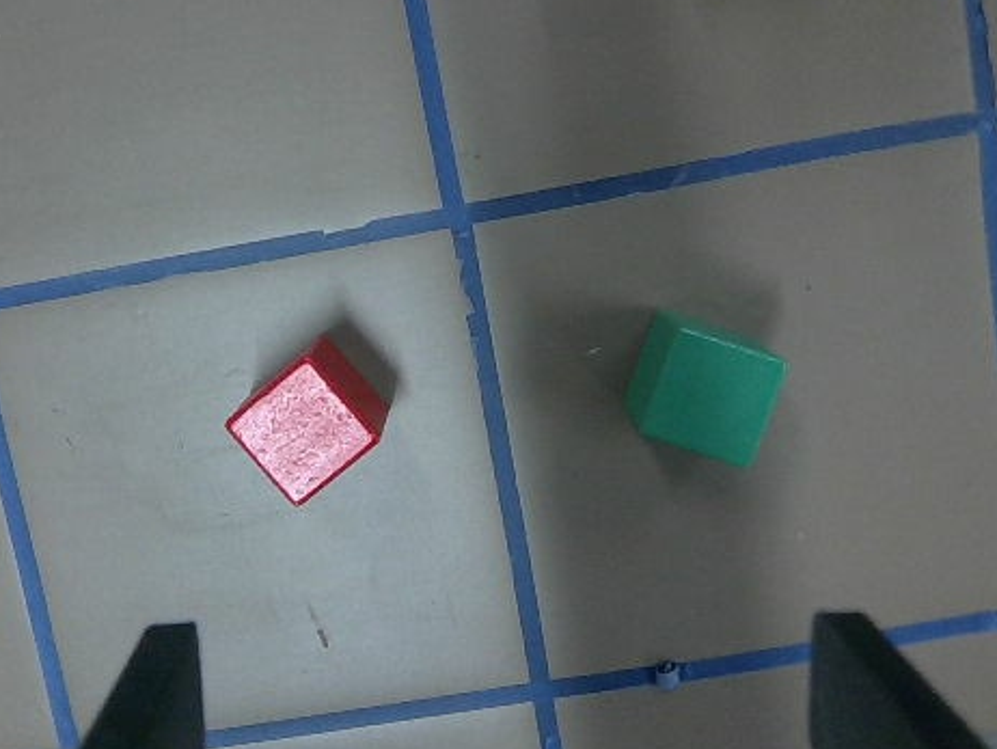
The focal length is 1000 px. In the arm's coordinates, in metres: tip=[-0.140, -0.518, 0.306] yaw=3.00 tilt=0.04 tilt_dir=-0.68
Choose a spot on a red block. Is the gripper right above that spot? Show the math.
Red block: at (316, 417)
Where the gripper would land: (474, 341)
Gap right in the picture: about -0.067 m
Gap up in the picture: about -0.024 m
Picture right, in the arm's axes = (cos(yaw), sin(yaw)) = (cos(3.00), sin(3.00)) = (-0.990, 0.141)
Picture up, in the arm's axes = (-sin(yaw), cos(yaw)) = (-0.141, -0.990)
Move = gap right * picture right + gap up * picture up = -0.067 * (-0.990, 0.141) + (-0.024) * (-0.141, -0.990) = (0.070, 0.014) m
Target = tip + move = (-0.140, -0.518) + (0.070, 0.014) = (-0.070, -0.504) m
Distance to move = sqrt(0.070^2 + 0.014^2) = 0.071 m
Lined up (within 0.02 m)? 0.071 >= 0.02, so no
